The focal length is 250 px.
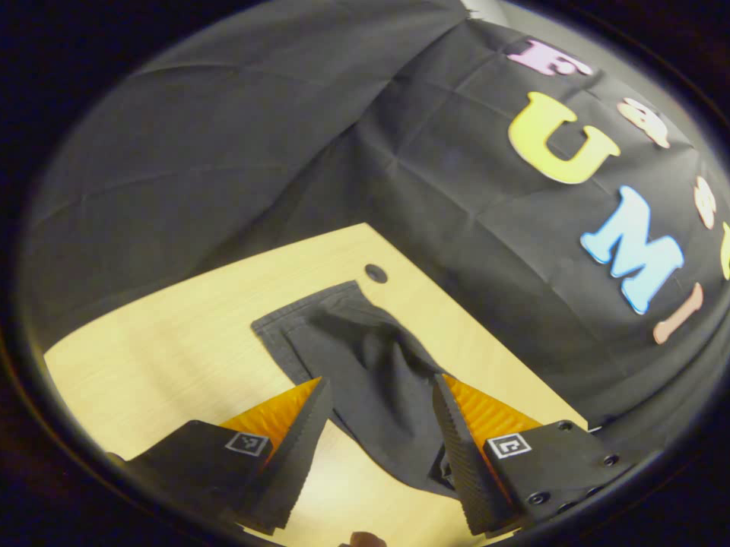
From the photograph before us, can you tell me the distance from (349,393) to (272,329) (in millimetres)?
148

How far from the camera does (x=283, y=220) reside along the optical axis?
124.2 cm

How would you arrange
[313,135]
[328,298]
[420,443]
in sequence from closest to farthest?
[420,443]
[328,298]
[313,135]

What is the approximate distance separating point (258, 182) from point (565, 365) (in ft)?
4.636

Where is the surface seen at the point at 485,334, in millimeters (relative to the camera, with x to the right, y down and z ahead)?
(338, 197, 607)

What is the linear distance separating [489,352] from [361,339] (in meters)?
0.388

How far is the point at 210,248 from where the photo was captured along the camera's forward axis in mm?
878

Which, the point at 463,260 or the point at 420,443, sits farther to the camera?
the point at 463,260

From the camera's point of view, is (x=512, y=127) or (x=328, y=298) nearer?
(x=328, y=298)

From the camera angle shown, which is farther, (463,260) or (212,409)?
(463,260)

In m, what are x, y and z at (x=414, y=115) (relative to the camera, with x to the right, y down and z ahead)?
(0.174, -0.699, 0.746)

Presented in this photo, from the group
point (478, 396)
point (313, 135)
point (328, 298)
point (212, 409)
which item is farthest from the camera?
point (313, 135)

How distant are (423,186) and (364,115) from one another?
19.30 inches

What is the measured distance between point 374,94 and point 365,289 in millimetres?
933

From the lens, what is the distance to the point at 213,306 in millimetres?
309

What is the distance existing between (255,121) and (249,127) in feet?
0.082

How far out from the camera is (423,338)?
0.475 meters

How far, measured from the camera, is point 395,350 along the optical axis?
0.377 metres

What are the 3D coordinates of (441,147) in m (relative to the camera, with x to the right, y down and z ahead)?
(0.263, -0.518, 0.732)

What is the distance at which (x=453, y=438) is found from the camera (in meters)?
0.075

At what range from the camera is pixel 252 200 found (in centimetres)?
86.7

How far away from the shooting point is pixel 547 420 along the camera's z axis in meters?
0.408

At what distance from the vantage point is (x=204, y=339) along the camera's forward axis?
26.2 centimetres
